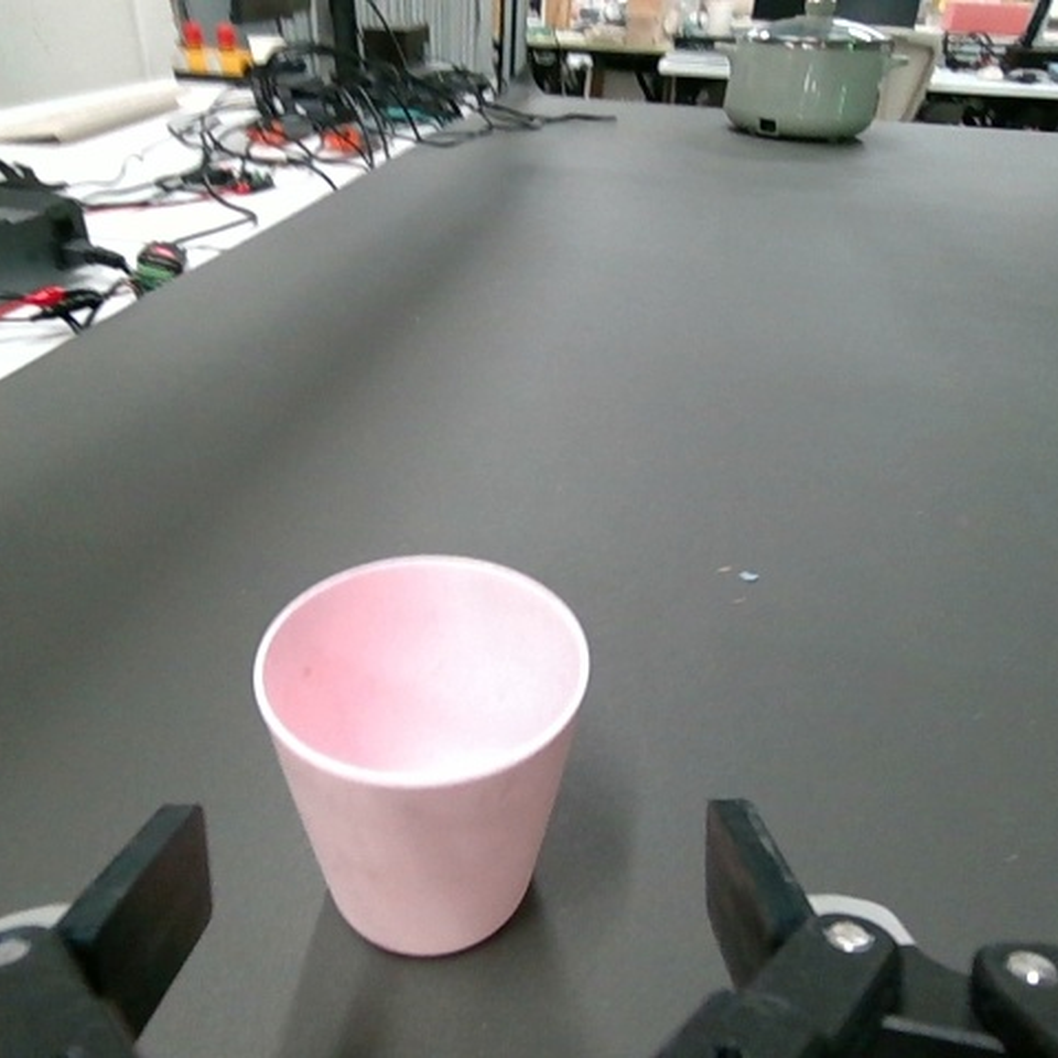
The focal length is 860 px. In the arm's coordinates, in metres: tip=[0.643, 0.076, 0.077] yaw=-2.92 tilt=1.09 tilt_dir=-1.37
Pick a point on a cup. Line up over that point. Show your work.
Cup: pixel (424, 677)
Where the gripper would land: (468, 1048)
Offset right in the image ≈ -0.015 m
Offset up in the image ≈ 0.076 m
Image right, in the arm's axes = (cos(yaw), sin(yaw)) = (cos(-2.92), sin(-2.92)) = (-0.976, -0.220)
Image up, in the arm's axes = (-sin(yaw), cos(yaw)) = (0.220, -0.976)
Move = offset right × image right + offset up × image up = -0.015 × (-0.976, -0.220) + 0.076 × (0.220, -0.976) = (0.031, -0.071) m
Goal = tip + move = (0.643, 0.076) + (0.031, -0.071) = (0.674, 0.005) m
Distance to move = √(0.031² + (-0.071)²) = 0.077 m
Lined up already (within 0.02 m)? 0.077 ≥ 0.02, so no
